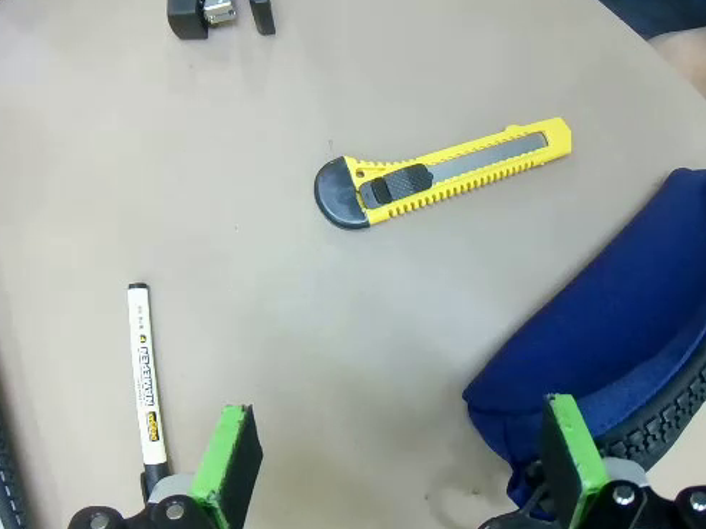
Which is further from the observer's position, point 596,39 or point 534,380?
point 596,39

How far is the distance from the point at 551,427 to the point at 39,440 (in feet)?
0.806

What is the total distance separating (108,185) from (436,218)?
0.568 feet

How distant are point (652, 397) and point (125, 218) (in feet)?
0.836

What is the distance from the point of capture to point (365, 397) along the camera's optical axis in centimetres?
24.4

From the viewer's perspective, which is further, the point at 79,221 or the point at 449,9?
the point at 449,9

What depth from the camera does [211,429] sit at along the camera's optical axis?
23.6 centimetres

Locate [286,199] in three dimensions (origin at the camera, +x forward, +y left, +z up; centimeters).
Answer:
(25.5, 3.3, 3.2)

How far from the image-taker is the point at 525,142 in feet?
0.878

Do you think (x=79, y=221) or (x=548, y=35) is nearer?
(x=79, y=221)

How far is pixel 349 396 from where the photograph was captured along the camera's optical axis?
0.244 m

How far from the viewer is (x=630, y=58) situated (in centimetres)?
29.1

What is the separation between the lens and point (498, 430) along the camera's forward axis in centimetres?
22.5

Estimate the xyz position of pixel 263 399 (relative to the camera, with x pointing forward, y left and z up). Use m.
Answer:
(0.240, 0.044, -0.065)

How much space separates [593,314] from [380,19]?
20.0 centimetres

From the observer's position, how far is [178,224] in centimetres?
24.9

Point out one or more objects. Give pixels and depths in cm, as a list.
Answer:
- navy pouch (643,318): 20.5 cm
- pen (144,376): 23.5 cm
- knife (442,172): 26.1 cm

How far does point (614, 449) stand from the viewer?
165 mm
